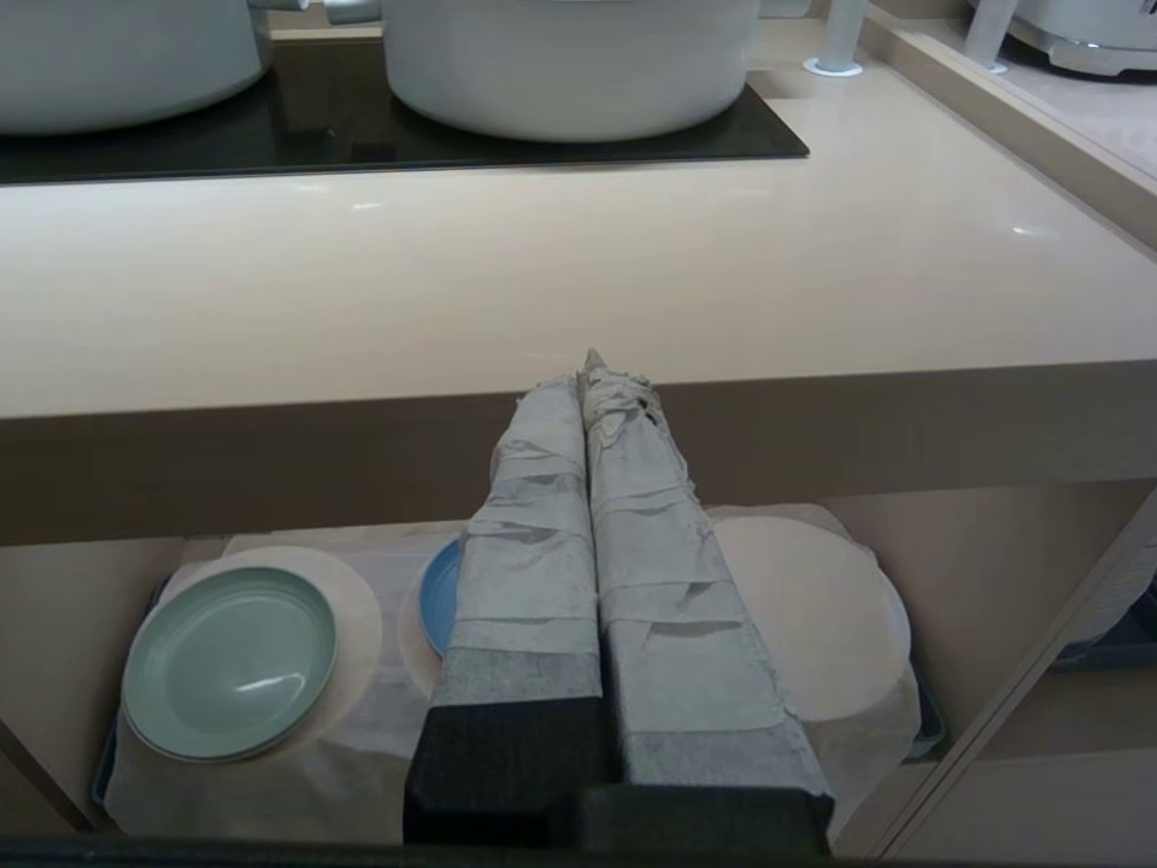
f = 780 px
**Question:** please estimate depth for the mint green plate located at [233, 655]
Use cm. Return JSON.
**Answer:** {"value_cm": 72.5}

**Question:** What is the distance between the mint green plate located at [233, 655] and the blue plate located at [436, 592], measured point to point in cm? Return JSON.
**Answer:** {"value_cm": 19.8}

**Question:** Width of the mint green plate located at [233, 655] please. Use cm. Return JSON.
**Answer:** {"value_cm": 18.7}

